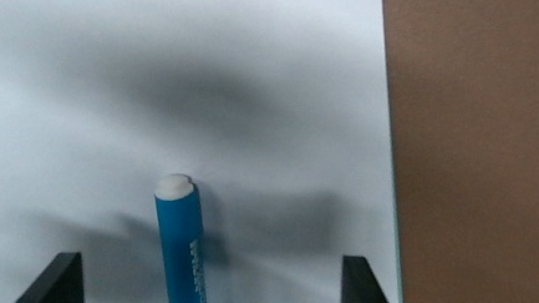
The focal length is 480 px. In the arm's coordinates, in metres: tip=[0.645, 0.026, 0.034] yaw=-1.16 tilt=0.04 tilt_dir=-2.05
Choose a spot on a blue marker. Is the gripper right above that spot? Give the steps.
Blue marker: at (177, 193)
Going straight down, the gripper lands at: (218, 227)
Offset right in the picture ≈ -0.016 m
Offset up in the picture ≈ 0.018 m
Picture right, in the arm's axes = (cos(yaw), sin(yaw)) = (cos(-1.16), sin(-1.16)) = (0.399, -0.917)
Picture up, in the arm's axes = (-sin(yaw), cos(yaw)) = (0.917, 0.399)
Move = offset right · picture right + offset up · picture up = -0.016 · (0.399, -0.917) + 0.018 · (0.917, 0.399) = (0.010, 0.022) m
New position = tip + move = (0.645, 0.026) + (0.010, 0.022) = (0.655, 0.048) m
Distance to move = √(0.010² + 0.022²) = 0.024 m
Lined up (within 0.02 m)? 0.024 ≥ 0.02, so no
